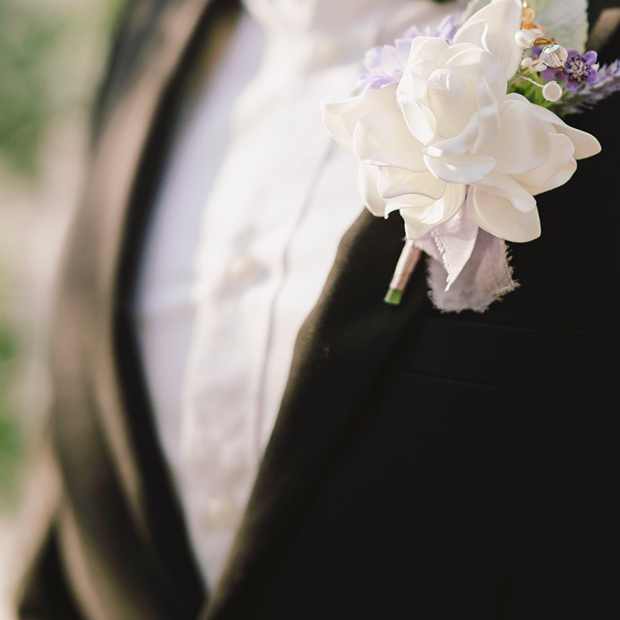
- the jacket lapel at <373, 243> range from camera (m): 0.48
- the white fabric ribbon camera distance (m): 0.46
- camera-to-surface at <415, 355> distance (m): 0.48
- real distance the white fabric ribbon at <465, 266> to the jacket lapel at <373, 243> (m): 0.05
- depth at the surface at <619, 550> (m): 0.47
